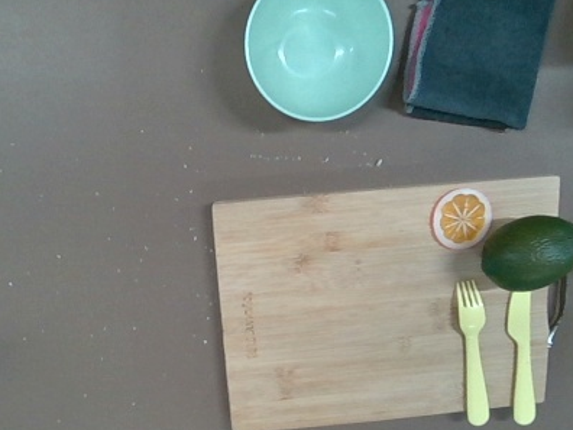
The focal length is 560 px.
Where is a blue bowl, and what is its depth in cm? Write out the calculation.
Pixel: (319, 26)
Edge pixels: (245, 41), (392, 41)
Span in pixels = 392 - 245 = 147 px
True span ~ 12.0 cm
Depth = focal length * true span / span in pixels = 560 * 12.0 / 147 = 45.7 cm
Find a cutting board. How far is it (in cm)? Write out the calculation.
Pixel: (337, 280)
Edge pixels: (385, 188), (404, 418)
Span in pixels = sqrt((404 - 385)**2 + (418 - 188)**2) = 231 px
True span ~ 23.8 cm
Depth = focal length * true span / span in pixels = 560 * 23.8 / 231 = 57.7 cm
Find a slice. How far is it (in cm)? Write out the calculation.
Pixel: (459, 220)
Edge pixels: (431, 219), (491, 219)
Span in pixels = 491 - 431 = 60 px
True span ~ 5.6 cm
Depth = focal length * true span / span in pixels = 560 * 5.6 / 60 = 52.3 cm
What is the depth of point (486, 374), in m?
0.57
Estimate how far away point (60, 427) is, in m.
0.58
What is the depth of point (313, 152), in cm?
51.9
